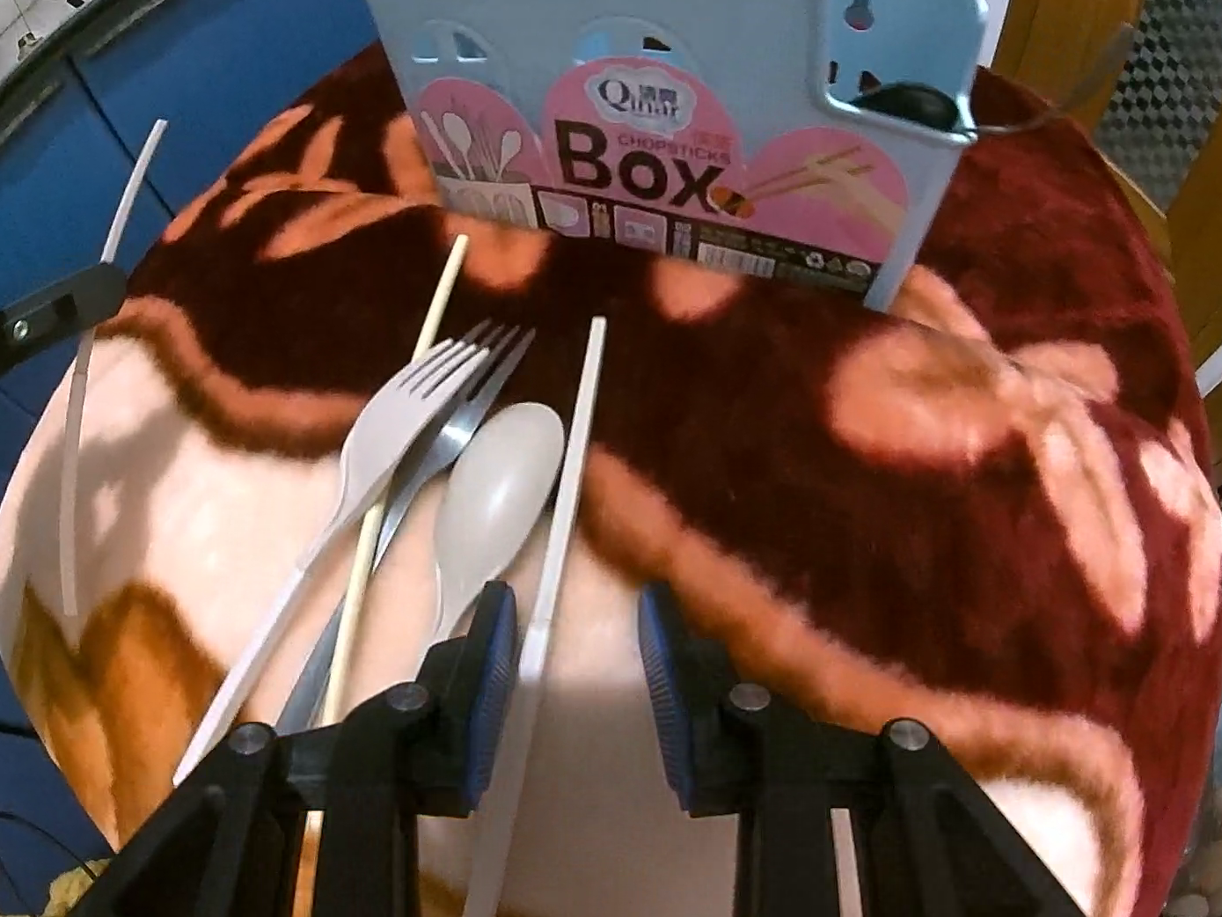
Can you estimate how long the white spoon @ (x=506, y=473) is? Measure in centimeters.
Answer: Around 6.0 cm long.
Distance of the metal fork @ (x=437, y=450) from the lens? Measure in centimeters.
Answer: Close to 14.3 cm.
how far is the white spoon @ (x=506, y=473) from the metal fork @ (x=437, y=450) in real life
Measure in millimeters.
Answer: It's about 22 mm.
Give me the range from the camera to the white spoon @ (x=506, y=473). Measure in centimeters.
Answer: The depth is 13.5 cm.
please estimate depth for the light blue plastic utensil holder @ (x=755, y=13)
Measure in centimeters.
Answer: Around 8.8 cm.
